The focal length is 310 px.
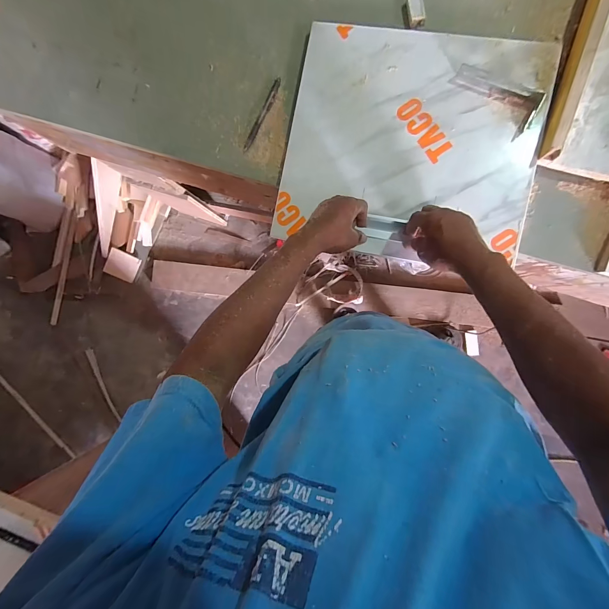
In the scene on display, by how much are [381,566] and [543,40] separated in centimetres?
78.4

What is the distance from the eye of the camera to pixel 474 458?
0.774 feet

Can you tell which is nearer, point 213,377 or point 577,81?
point 213,377

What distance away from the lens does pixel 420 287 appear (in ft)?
4.296

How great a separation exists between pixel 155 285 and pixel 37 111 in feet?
2.941

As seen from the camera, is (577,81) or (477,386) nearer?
(477,386)

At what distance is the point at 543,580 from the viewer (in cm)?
16.2

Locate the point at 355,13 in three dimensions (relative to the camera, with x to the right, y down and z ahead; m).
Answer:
(0.093, -0.535, 0.575)

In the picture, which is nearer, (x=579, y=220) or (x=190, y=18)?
(x=579, y=220)

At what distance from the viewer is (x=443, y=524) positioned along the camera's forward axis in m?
0.186

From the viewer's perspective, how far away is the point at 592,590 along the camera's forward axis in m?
0.156

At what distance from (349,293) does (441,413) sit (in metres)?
1.085

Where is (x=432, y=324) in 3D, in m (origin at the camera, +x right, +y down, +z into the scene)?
(0.541, 0.086, 1.319)

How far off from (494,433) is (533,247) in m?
0.434

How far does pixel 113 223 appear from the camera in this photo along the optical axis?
4.720ft

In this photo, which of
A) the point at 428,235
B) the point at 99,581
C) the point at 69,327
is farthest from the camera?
the point at 69,327

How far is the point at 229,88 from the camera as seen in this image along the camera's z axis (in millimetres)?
602

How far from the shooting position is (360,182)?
21.41 inches

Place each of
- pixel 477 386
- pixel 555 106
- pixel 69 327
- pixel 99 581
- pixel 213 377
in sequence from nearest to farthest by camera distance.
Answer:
pixel 99 581 < pixel 477 386 < pixel 213 377 < pixel 555 106 < pixel 69 327

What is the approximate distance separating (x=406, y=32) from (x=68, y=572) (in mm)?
780

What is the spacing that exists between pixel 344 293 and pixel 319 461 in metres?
1.151

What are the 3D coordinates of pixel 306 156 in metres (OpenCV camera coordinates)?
(0.004, -0.263, 0.556)

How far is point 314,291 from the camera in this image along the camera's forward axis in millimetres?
1394
